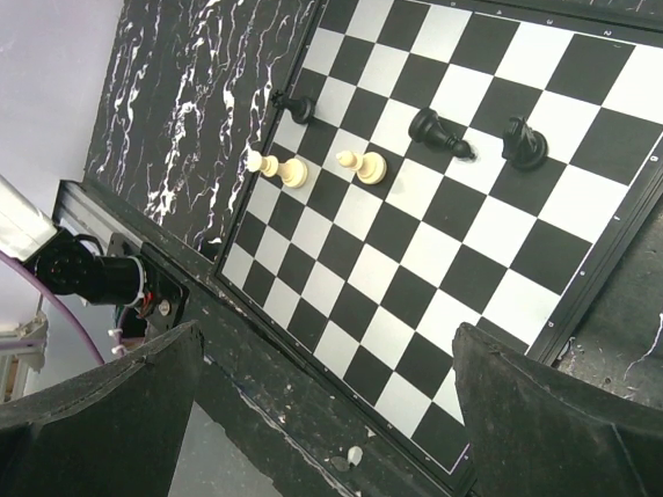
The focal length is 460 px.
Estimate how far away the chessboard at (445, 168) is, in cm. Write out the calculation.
Real size ≈ 30.1 cm
Opposite edges: (318, 368), (545, 13)
Size in pixels = sqrt((545 - 318)^2 + (368 - 13)^2) = 421 px
Distance = focal length * real size / size in pixels = 460 * 30.1 / 421 = 32.9 cm
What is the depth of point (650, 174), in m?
0.24
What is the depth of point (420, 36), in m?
0.34
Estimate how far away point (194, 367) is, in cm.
13.7
